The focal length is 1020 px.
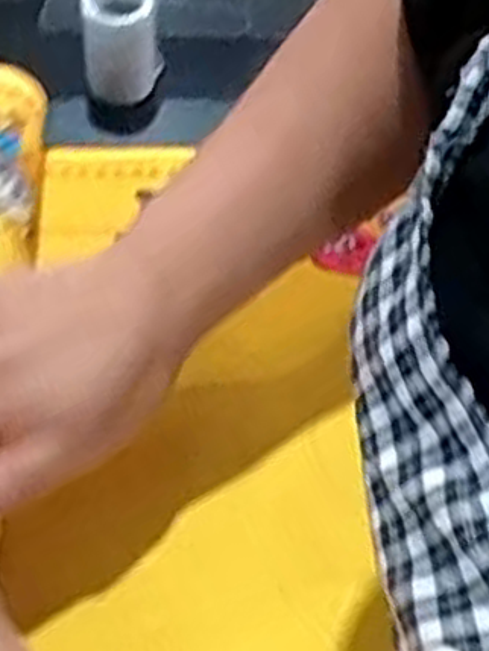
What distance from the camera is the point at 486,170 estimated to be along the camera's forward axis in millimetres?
296

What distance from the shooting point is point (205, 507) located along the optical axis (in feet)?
1.491

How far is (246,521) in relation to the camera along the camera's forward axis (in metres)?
0.454

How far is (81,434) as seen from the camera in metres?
0.400

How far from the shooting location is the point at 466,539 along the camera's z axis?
0.274 metres

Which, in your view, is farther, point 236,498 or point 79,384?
point 236,498

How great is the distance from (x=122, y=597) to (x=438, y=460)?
18.6 cm

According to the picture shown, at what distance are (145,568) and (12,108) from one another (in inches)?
9.43

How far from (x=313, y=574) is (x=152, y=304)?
0.139 metres

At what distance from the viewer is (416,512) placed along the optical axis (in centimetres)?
29.8

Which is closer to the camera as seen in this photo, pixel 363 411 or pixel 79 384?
pixel 363 411

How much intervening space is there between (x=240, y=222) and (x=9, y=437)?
0.425 feet

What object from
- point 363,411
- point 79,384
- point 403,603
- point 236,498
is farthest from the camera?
point 236,498

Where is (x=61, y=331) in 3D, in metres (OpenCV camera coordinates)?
(-0.073, 0.002, 0.404)

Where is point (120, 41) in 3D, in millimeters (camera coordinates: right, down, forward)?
(-76, -174, 625)

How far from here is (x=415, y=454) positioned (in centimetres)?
30.6

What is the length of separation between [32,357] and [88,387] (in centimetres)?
2.5

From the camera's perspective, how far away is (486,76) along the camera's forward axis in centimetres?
30.5

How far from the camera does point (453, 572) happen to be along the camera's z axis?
283 millimetres

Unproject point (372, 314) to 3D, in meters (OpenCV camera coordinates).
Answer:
(0.041, -0.003, 0.328)

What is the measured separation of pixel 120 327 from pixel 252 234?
0.068m

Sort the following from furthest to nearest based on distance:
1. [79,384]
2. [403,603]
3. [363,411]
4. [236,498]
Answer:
[236,498]
[79,384]
[363,411]
[403,603]
